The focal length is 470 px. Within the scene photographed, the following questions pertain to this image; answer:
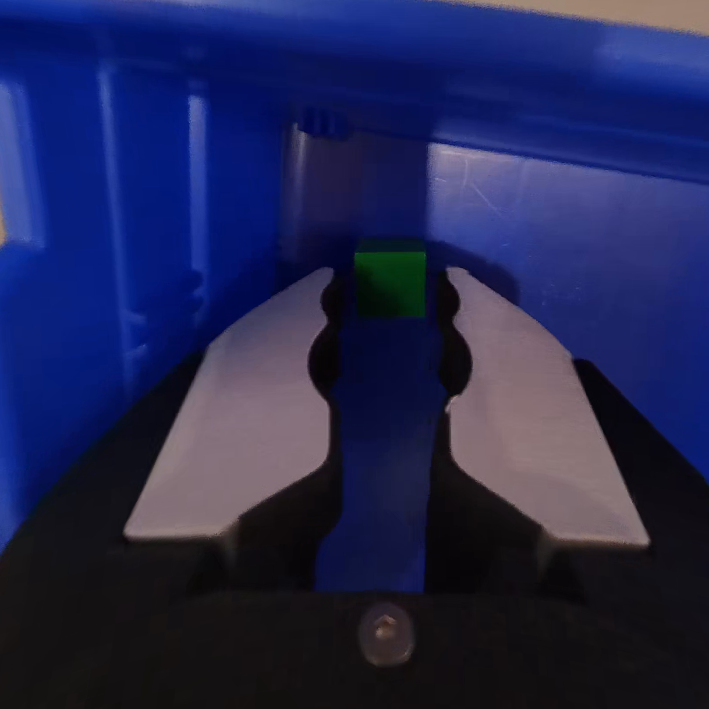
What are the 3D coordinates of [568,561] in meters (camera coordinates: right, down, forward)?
(0.028, 0.026, 0.062)

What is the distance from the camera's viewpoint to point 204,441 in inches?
3.09

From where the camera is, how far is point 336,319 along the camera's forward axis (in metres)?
0.126

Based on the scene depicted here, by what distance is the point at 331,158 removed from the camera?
0.138 m

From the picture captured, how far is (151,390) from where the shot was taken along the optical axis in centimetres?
8.8

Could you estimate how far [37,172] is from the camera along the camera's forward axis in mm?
61

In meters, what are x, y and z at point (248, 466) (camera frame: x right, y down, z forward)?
(-0.016, 0.016, 0.075)

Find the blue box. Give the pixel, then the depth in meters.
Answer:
[436,41], 0.041 meters

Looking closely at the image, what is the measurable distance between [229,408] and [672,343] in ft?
0.492

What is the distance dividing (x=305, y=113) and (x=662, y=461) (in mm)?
100

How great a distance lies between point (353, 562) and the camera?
218 millimetres

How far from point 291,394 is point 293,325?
0.021m

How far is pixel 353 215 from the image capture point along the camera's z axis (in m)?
0.146

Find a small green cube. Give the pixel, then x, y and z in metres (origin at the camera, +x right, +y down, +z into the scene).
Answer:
(389, 278), at (0.011, -0.023, 0.134)

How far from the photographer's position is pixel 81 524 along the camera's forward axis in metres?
0.068

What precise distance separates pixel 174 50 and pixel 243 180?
0.064 metres
